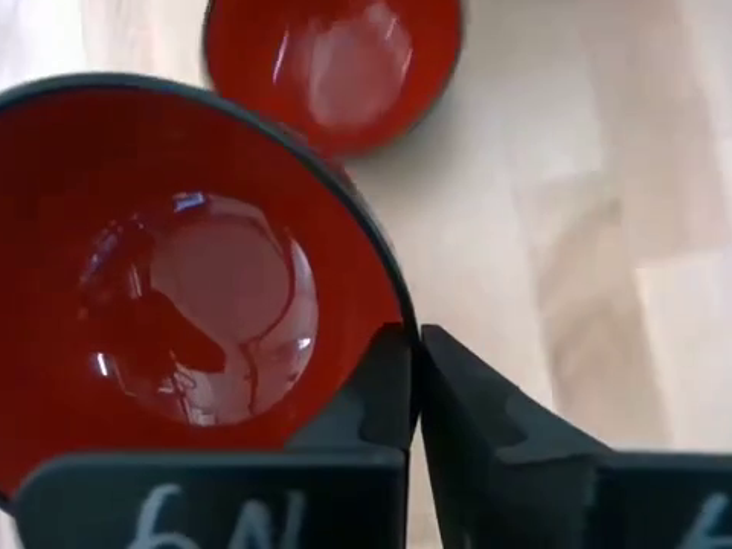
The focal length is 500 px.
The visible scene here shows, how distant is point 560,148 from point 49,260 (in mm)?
230

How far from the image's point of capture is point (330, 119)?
235mm

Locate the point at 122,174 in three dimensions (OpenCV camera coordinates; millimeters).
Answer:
(-66, -27, 131)

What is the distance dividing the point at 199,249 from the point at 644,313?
211 mm

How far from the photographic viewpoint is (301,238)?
138 mm

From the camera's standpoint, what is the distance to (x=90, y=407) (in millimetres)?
144

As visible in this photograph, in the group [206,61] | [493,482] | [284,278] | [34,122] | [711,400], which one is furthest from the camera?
[711,400]

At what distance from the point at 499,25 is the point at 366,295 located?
0.20m

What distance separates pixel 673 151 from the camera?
24.6 cm

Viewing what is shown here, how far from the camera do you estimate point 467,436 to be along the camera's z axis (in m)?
0.07

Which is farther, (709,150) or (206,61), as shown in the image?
(709,150)

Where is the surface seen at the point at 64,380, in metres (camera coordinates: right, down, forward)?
(-0.089, 0.031, 0.143)

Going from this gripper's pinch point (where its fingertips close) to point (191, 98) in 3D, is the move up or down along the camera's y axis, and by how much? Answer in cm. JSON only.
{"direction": "up", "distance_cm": 5.5}

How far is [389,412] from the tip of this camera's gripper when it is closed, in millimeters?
41

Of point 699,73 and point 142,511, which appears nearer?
point 142,511

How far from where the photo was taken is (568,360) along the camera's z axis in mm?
246

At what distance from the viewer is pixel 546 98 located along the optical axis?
256mm

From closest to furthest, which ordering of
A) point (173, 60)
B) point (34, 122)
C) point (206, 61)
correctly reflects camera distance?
point (34, 122) → point (206, 61) → point (173, 60)

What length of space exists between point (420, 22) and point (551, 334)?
0.16 m

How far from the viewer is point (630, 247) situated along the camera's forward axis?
0.805 feet

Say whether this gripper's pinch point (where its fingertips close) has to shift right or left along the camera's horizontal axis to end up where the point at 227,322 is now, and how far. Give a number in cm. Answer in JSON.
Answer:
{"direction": "left", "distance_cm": 5.0}

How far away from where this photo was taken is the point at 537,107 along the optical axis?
257 millimetres

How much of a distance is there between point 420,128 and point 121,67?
0.617 feet

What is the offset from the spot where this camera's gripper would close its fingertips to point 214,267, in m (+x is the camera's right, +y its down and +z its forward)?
(-0.053, -0.020, 0.038)

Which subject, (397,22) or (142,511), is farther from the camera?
(397,22)

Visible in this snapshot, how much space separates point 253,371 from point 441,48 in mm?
155

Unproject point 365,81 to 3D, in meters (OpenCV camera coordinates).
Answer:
(0.000, -0.092, 0.235)
